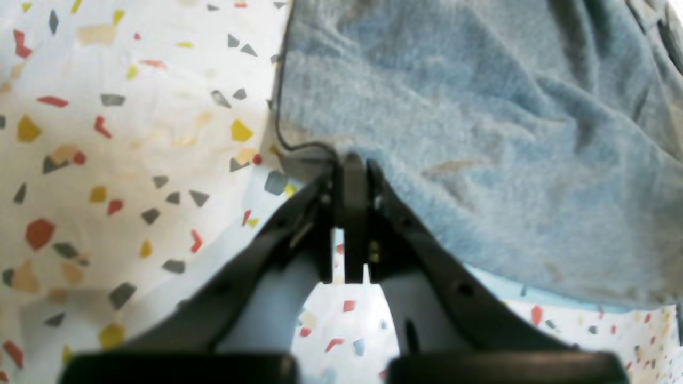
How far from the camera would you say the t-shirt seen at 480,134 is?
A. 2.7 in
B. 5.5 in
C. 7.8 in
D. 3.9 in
C.

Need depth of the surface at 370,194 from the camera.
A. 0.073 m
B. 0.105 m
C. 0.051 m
B.

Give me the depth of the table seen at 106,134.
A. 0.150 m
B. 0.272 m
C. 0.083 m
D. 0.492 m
A.

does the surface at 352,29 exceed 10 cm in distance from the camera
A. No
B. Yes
B.

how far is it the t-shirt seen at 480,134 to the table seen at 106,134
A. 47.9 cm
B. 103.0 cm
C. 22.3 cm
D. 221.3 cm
C.

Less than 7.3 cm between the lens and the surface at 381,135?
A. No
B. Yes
A.

